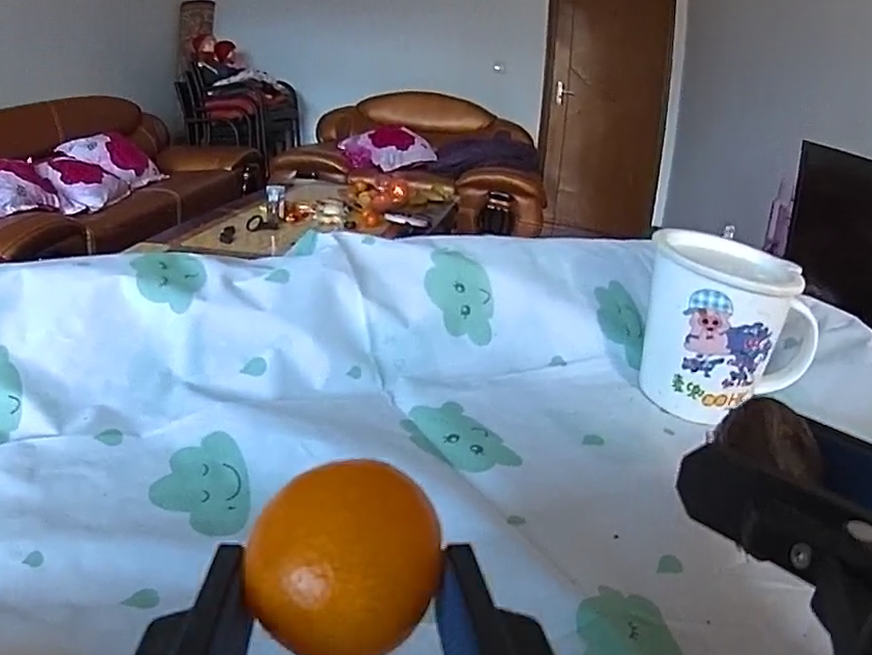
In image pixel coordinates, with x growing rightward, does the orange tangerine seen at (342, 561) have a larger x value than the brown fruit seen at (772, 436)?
No
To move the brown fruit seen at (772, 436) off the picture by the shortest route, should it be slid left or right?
Right
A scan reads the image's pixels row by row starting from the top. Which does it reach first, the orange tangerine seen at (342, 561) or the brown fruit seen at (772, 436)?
The brown fruit
